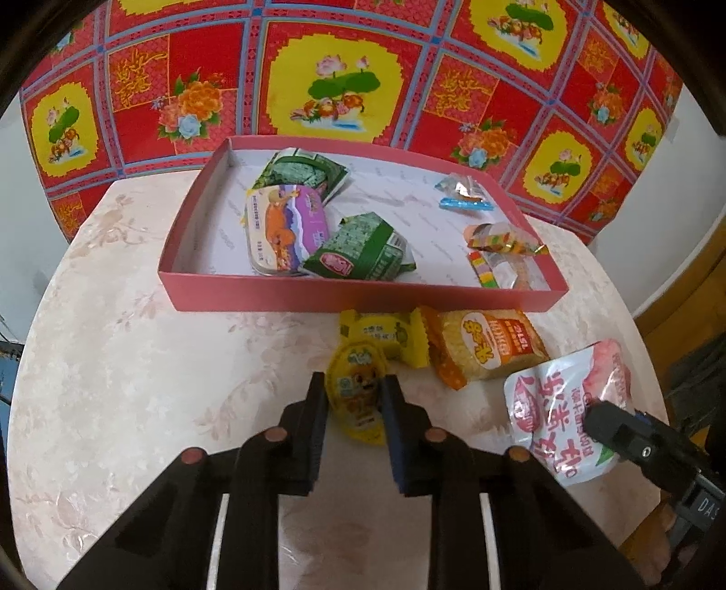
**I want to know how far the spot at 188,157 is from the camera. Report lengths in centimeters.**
It's 20.9 centimeters away.

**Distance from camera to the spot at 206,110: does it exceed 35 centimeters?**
no

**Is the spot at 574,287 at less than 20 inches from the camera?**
yes

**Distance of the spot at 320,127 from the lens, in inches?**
8.5 inches, roughly.

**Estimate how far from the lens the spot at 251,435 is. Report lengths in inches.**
Roughly 4.3 inches from the viewpoint.

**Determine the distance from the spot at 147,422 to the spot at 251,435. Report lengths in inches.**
Estimated: 2.1 inches.

